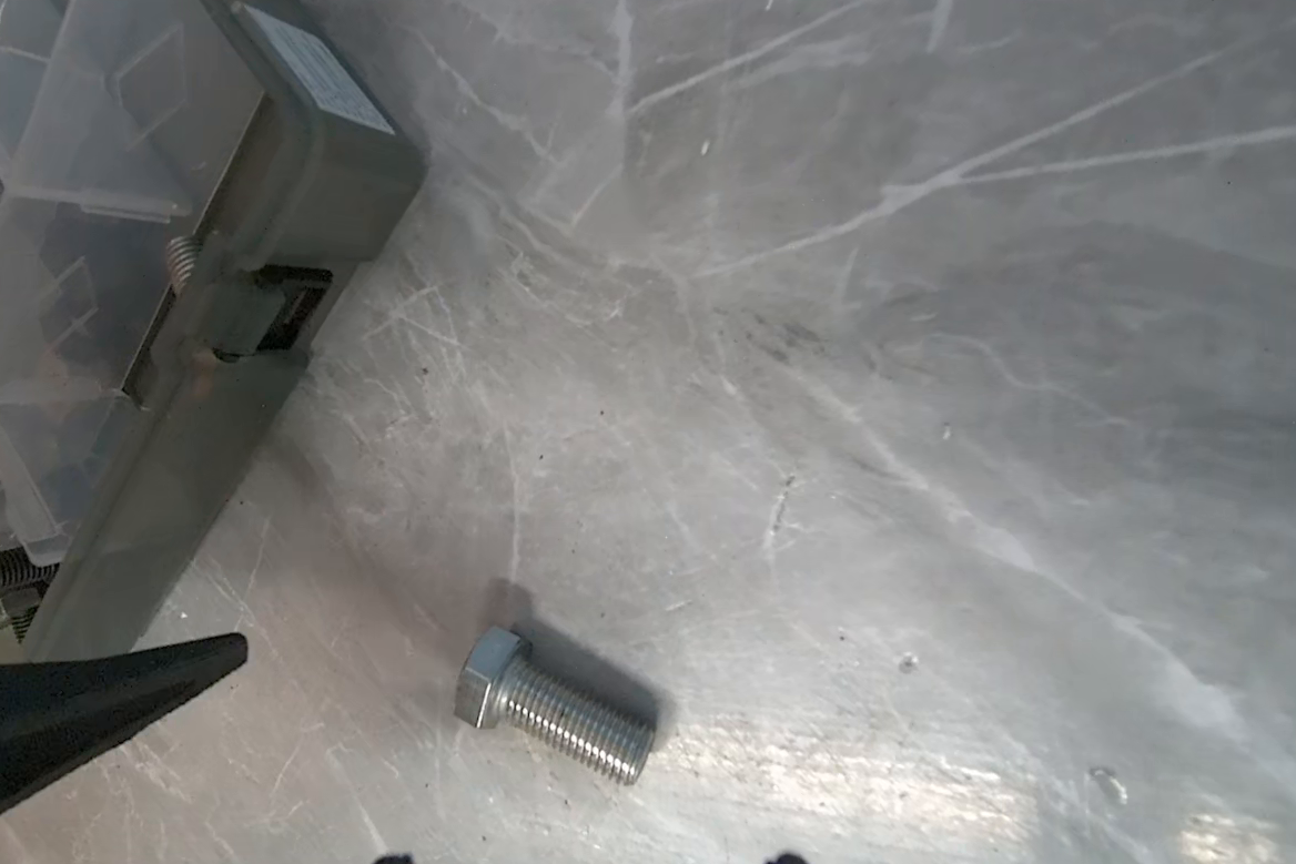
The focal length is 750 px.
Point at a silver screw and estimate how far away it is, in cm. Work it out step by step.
Location: (504, 690)
Edges: (464, 665), (646, 756)
Size in pixels = √((646 − 464)² + (756 − 665)²) = 203 px
True size ≈ 5.0 cm
Depth = focal length × true size ÷ size in pixels = 750 × 5.0 ÷ 203 = 18.5 cm
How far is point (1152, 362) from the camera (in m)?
0.13
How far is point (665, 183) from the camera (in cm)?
17.1
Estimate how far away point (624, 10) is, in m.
0.17
